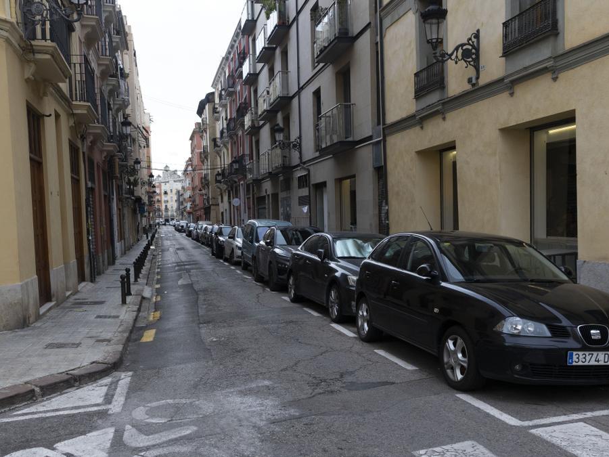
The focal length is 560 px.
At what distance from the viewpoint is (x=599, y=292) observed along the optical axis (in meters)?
5.62

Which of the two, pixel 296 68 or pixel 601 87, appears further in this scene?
pixel 296 68

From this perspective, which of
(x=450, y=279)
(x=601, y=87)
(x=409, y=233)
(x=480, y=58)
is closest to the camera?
(x=450, y=279)

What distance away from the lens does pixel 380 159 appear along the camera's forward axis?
16.8 metres

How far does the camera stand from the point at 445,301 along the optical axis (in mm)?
5594

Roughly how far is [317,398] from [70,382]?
277cm

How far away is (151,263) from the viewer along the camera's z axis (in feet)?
80.8

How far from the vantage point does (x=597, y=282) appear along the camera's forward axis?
8399 millimetres

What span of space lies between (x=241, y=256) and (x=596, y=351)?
16.7m

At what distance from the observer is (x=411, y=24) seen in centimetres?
1438

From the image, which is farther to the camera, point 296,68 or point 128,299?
point 296,68

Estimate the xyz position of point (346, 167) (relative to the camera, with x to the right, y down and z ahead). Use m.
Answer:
(1.46, -2.13, 19.50)

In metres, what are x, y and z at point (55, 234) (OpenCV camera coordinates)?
(-5.29, 0.13, 12.19)

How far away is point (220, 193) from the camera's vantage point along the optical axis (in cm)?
5927

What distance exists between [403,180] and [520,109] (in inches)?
213

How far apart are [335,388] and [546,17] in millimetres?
7547

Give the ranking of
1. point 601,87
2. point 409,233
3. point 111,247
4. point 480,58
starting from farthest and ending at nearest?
1. point 111,247
2. point 480,58
3. point 601,87
4. point 409,233

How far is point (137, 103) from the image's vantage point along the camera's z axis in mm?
60231

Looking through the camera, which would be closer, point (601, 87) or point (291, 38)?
point (601, 87)

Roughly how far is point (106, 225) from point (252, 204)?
15532 mm

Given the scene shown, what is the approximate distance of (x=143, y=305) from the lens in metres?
12.4

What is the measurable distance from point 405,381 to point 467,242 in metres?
1.80

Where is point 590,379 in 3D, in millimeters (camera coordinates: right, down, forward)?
(2488, 1314, 4768)
